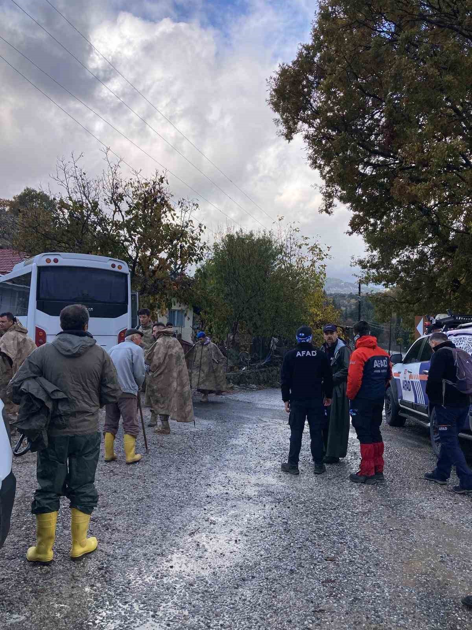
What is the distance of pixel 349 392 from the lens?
20.3ft

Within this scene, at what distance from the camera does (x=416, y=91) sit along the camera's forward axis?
423 inches

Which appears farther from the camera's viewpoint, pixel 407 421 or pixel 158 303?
pixel 158 303

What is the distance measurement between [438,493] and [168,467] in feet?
10.7

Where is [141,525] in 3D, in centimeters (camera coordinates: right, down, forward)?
(-84, 187, 460)

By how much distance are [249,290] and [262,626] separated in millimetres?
16906

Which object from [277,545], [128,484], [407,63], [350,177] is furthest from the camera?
[350,177]

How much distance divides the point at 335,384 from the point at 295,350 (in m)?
0.80

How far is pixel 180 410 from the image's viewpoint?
8.55 metres

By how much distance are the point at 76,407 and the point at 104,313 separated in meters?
8.72

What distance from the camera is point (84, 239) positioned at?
53.3ft

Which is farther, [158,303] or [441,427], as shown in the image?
[158,303]

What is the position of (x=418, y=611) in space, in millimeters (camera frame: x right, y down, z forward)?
(1130, 1835, 3197)

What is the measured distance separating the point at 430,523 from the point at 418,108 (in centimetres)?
899

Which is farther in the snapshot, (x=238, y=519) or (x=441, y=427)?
(x=441, y=427)

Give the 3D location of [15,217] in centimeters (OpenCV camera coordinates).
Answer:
(-1277, -562, 2988)

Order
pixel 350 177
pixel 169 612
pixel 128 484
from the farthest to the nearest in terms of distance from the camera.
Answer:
pixel 350 177
pixel 128 484
pixel 169 612

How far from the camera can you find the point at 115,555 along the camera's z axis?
395 cm

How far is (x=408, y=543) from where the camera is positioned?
4.31 metres

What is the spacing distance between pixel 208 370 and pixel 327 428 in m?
6.32

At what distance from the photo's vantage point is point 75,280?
39.5 feet

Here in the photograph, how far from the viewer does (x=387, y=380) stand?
6266 mm

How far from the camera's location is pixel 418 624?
3055 millimetres
